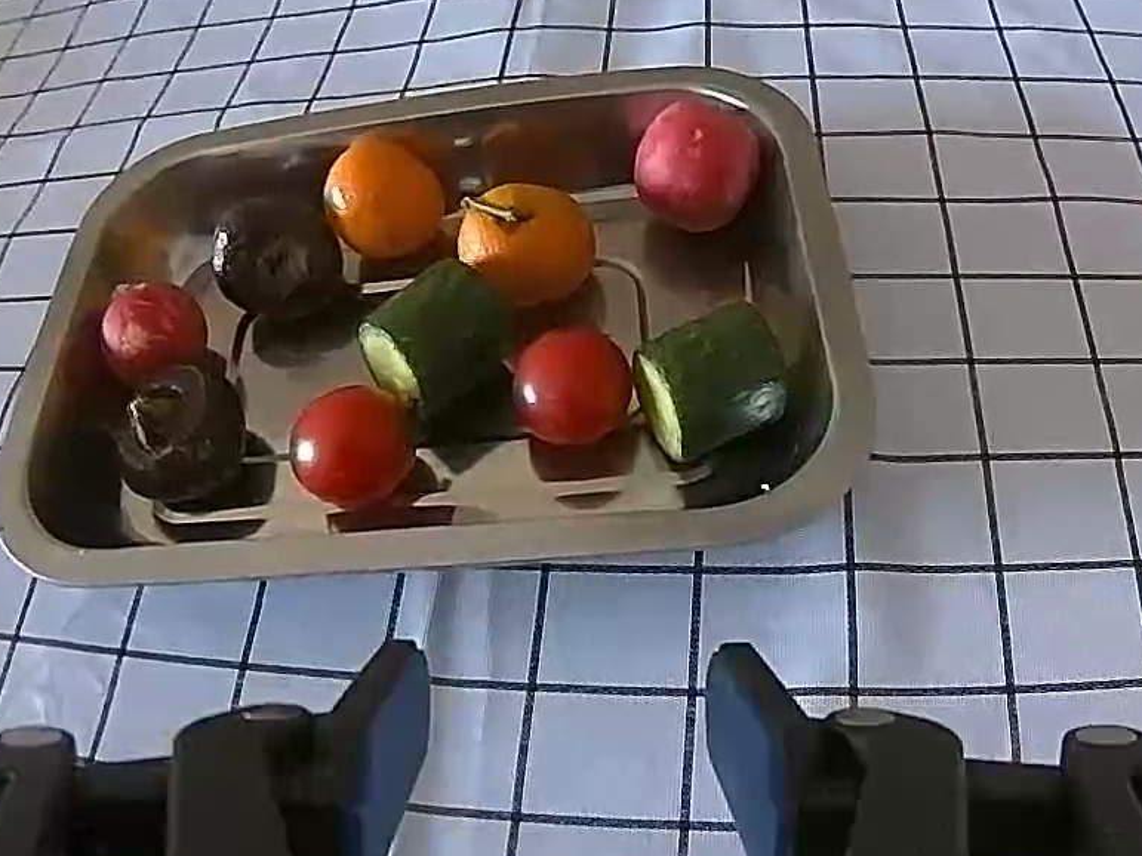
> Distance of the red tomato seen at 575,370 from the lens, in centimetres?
30.7 cm.
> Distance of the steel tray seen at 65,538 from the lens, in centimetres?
30.0 cm.
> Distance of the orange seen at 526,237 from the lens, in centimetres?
33.8 cm.
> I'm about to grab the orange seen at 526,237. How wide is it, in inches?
1.7 in.
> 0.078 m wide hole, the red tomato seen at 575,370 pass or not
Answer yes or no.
Yes.
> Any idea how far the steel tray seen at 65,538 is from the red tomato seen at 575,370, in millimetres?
158 mm.
